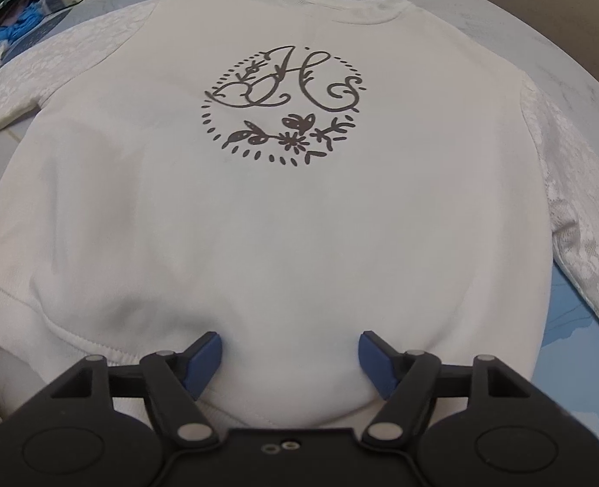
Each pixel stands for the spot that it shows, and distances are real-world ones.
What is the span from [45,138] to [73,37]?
0.709ft

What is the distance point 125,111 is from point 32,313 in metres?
0.166

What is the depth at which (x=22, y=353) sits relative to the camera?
0.495 ft

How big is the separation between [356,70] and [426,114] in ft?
0.226

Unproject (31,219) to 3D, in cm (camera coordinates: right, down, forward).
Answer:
(-20.3, -2.3, 18.7)

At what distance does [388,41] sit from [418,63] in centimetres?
4.2

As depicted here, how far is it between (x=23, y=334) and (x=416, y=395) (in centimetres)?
22.9

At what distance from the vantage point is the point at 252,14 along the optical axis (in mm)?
283

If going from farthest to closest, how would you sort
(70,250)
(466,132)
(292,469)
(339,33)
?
(339,33) → (466,132) → (70,250) → (292,469)

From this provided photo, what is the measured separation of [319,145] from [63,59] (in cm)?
34.8

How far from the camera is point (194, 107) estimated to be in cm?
21.9

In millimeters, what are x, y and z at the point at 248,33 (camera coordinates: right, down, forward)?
(-47, -202, 265)

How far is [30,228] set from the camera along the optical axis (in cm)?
18.4

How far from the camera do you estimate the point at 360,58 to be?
0.249m

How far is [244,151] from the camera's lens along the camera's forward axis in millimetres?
200

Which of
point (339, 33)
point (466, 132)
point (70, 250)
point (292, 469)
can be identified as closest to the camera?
point (292, 469)

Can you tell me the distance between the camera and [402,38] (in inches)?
10.72

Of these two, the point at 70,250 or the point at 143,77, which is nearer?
the point at 70,250

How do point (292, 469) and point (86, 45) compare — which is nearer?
point (292, 469)

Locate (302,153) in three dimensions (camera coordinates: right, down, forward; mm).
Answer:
(2, -56, 199)

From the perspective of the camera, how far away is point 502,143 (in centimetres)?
21.0

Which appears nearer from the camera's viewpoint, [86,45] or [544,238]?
[544,238]

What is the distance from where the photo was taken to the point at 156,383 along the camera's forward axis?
7.2 cm
